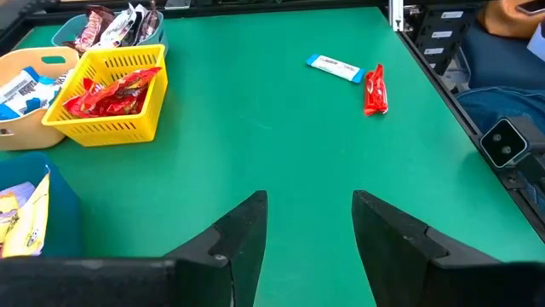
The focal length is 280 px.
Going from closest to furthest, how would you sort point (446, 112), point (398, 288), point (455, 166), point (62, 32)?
point (398, 288), point (455, 166), point (446, 112), point (62, 32)

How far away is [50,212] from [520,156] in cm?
44.0

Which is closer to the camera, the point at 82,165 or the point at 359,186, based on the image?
the point at 359,186

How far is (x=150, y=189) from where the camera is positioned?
31.1 centimetres

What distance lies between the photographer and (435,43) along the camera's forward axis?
650 mm

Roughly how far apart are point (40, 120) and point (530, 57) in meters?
1.335

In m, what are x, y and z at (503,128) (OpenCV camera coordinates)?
(0.250, -0.031, 0.298)

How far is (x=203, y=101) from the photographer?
40.2 centimetres

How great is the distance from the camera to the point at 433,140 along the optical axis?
0.348 m

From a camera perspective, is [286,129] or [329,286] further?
[286,129]

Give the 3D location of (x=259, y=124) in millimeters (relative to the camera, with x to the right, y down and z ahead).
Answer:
(-21, -43, 371)

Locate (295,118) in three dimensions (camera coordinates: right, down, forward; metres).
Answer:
(0.029, -0.051, 0.376)

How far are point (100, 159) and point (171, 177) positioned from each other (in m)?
0.100

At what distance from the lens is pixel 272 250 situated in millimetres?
266

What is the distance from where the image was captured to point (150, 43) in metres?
0.416

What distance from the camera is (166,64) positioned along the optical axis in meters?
0.464

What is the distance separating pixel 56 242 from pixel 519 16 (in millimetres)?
1396

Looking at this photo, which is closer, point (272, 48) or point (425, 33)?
point (272, 48)

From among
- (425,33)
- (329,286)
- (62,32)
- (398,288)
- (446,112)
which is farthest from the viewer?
(425,33)

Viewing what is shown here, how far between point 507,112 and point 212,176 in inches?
19.24

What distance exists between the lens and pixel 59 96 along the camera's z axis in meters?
0.329

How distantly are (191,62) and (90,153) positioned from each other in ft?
0.709

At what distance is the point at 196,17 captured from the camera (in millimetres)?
568
